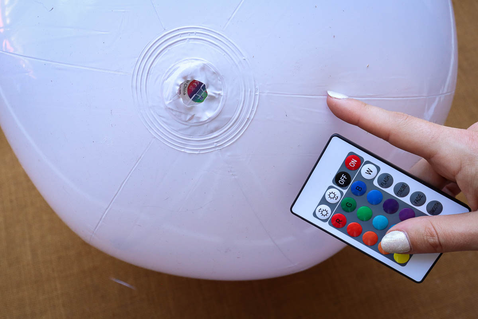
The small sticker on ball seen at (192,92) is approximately 0.6 inches in width.
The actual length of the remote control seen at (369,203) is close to 3.5 inches.
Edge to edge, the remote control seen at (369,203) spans 2.1 inches.
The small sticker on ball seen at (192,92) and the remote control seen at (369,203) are 4.8 inches apart.
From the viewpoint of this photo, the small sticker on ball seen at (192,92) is 10.9 inches away.
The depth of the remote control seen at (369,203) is 11.6 inches.
